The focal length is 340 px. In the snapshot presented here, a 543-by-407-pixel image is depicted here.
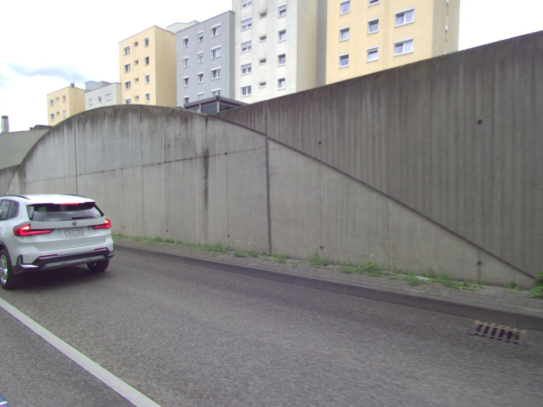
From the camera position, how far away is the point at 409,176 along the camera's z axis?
5683mm

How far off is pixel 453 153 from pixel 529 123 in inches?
35.8

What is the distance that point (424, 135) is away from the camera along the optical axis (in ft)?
18.0

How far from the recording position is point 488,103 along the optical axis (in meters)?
4.97

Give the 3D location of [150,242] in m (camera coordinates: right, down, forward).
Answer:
(-3.12, 0.97, 8.62)

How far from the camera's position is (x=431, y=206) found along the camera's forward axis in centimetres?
550

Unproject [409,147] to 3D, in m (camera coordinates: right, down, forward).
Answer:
(2.18, -0.87, 5.66)

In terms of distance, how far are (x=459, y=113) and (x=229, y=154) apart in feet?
15.5

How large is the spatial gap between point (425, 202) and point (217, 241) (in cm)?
461

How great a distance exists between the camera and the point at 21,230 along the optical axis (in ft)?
16.6

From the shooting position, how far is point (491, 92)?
4.95 meters

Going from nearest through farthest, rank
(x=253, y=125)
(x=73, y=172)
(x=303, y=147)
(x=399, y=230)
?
1. (x=399, y=230)
2. (x=303, y=147)
3. (x=253, y=125)
4. (x=73, y=172)

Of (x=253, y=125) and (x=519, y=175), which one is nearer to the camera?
(x=519, y=175)

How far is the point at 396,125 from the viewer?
18.8 ft

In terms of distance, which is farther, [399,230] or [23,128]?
[23,128]

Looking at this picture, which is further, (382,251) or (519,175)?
(382,251)

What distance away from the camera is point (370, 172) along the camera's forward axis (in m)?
6.03

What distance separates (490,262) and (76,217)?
20.5 ft

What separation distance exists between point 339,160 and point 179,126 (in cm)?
490

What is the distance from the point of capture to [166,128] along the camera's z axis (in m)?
9.65

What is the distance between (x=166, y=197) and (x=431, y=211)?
6.96 metres

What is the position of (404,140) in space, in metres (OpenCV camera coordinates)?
(2.11, -0.98, 5.69)

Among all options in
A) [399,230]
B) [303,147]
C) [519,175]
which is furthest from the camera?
[303,147]
